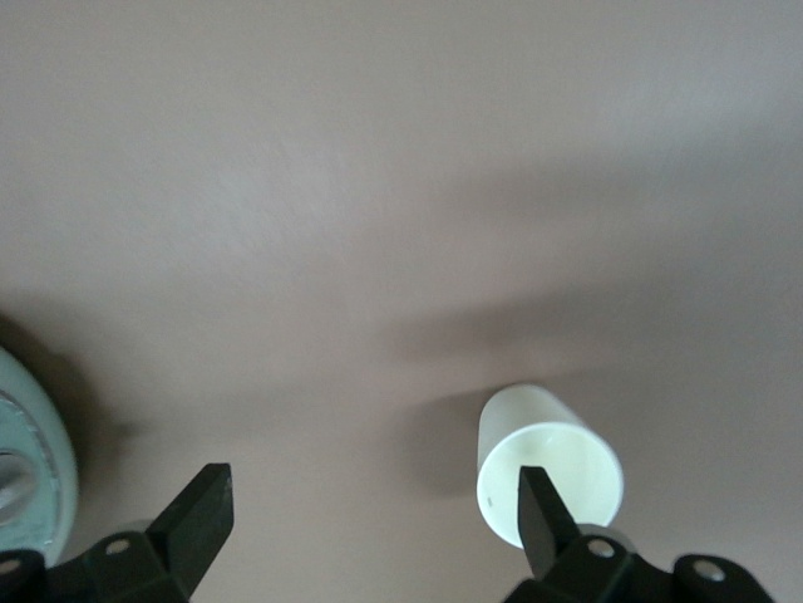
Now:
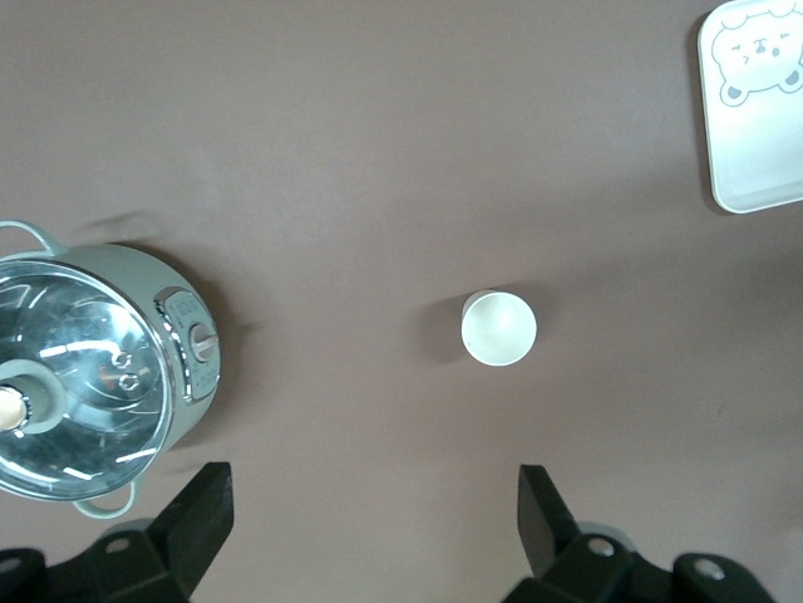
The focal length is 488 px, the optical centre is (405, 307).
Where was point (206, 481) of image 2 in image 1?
on the gripper
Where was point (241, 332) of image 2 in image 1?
[118, 435]
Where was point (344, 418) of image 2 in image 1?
[285, 572]
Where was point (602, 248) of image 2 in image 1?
[734, 317]
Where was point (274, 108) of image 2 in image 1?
[151, 61]
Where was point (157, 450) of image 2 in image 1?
out of view
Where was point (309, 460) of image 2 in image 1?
out of view
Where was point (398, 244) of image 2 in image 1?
[371, 302]
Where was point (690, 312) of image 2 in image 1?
out of view
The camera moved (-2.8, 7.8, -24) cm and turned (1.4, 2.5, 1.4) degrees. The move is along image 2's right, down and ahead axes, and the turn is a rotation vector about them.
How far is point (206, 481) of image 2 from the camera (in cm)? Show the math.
Match in image 1: it moves with the camera, so can't triangulate
Depth ≈ 13.7 cm
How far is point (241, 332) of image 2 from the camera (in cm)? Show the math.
Match in image 1: (118, 435)
Lens distortion: small
Corrected for the turn = (118, 435) rotated by (-1.4, -2.5, -1.4) degrees = (90, 459)
Disparity in x = 90 − 241 = -151 px
Pixels from centre = 90 − 405 = -315 px
Depth = (focal length × move right − pixels from centre × move ahead) / disparity = (488 × (-2.8) − (-315) × (-24)) / (-151) = (-1366.4 − 7560) / (-151) = -8926.4 / (-151) = 59.1 cm
